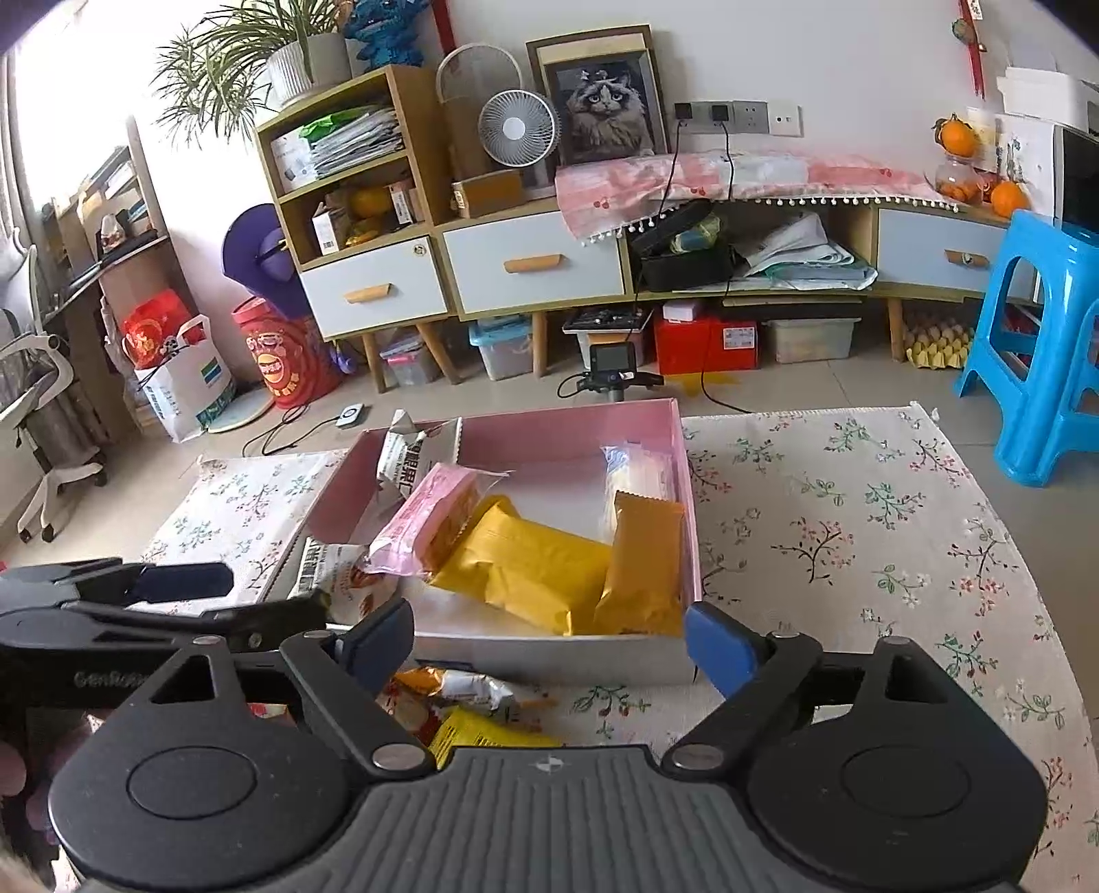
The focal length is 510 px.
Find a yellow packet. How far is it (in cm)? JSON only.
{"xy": [547, 575], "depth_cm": 25.5}
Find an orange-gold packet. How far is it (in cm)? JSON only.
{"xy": [643, 587], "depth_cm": 22.6}
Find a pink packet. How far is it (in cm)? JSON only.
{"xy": [421, 534], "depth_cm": 27.7}
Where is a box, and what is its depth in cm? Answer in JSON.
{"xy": [498, 190], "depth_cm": 94.0}
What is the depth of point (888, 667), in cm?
7.0
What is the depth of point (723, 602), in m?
0.272
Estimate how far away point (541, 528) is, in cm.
27.6
